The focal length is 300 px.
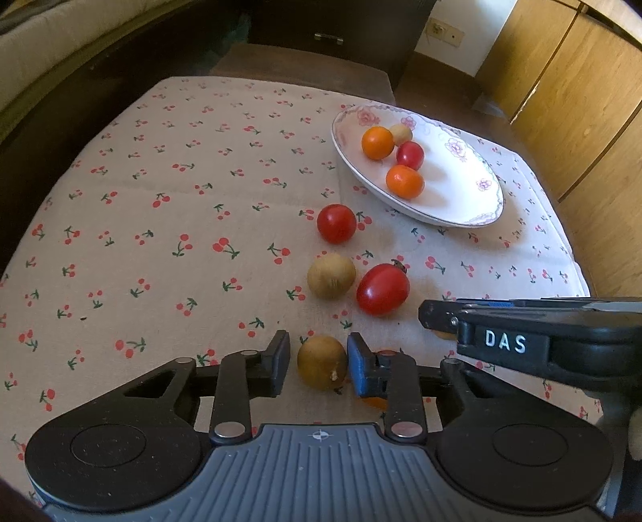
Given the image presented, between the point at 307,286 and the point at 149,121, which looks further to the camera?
the point at 149,121

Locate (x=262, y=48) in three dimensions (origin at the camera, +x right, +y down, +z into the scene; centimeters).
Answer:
(-10.0, -38.0, 40.3)

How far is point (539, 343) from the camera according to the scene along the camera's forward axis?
7.9 centimetres

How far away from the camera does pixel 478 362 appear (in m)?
0.193

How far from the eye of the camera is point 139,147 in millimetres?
226

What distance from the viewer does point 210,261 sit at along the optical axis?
7.36 inches

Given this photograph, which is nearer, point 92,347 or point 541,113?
point 92,347

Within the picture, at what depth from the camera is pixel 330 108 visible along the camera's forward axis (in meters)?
0.332

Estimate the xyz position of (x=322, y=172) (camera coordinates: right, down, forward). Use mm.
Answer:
(2, -89, 261)

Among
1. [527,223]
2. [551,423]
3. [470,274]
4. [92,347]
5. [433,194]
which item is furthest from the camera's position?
[527,223]

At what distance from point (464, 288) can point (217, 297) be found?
0.187 meters

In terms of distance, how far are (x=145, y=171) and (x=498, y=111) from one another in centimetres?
127.4

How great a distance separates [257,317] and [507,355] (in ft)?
0.444

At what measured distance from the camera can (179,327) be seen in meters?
0.160

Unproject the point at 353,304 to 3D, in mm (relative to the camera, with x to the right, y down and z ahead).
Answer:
(21, 22, 196)

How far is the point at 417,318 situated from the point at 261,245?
0.119 metres

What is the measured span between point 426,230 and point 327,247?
0.095 meters

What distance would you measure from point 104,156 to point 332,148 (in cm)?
22.5

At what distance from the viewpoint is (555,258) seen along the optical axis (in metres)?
0.278

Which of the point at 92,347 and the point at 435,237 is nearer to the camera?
the point at 92,347

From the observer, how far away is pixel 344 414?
0.157 m

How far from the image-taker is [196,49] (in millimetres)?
455

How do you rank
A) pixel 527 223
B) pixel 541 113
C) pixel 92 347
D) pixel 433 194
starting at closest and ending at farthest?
pixel 92 347 < pixel 433 194 < pixel 527 223 < pixel 541 113
